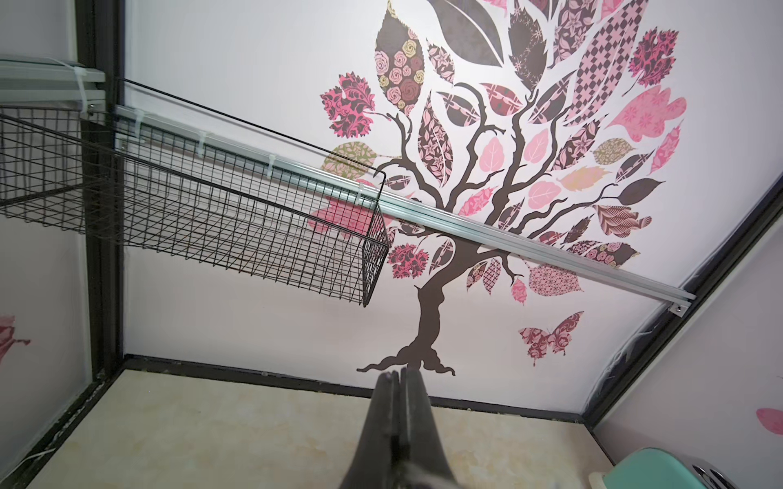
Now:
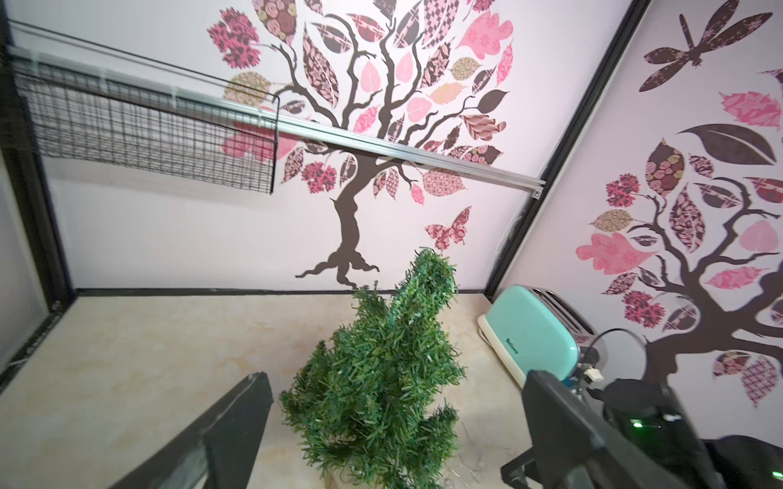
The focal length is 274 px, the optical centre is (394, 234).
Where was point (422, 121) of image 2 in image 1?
[544, 208]
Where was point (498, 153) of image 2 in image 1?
[633, 253]
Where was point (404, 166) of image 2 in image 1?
[510, 258]
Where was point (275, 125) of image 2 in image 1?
[375, 204]
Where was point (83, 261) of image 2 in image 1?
[139, 325]
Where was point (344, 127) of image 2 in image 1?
[449, 209]
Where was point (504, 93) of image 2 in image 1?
[657, 183]
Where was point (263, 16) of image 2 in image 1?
[385, 82]
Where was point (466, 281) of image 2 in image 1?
[559, 402]
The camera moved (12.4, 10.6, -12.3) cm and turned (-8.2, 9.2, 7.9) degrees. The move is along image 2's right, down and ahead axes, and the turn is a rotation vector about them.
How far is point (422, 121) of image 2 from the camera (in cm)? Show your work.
In image 1: (544, 208)
Lens distortion: small
With the camera's turn undone = (544, 208) rotated by (8.2, -9.2, -7.9) degrees = (487, 154)
Disparity in x = 487 - 422 = 65 px
Pixels from centre = 487 - 394 = 93 px
Depth = (focal length · move right - pixels from centre · move ahead) / disparity = (274 · 12.4 - 93 · (-12.3)) / 65 = (3397.6 - (-1143.9)) / 65 = 4541.5 / 65 = 69.9 cm
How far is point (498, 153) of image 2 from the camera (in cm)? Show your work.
In image 1: (633, 253)
Lens distortion: small
With the camera's turn undone = (633, 253) rotated by (8.2, -9.2, -7.9) degrees = (564, 187)
Disparity in x = 564 - 498 = 66 px
Pixels from centre = 564 - 394 = 170 px
Depth = (focal length · move right - pixels from centre · move ahead) / disparity = (274 · 12.4 - 170 · (-12.3)) / 66 = (3397.6 - (-2091)) / 66 = 5488.6 / 66 = 83.2 cm
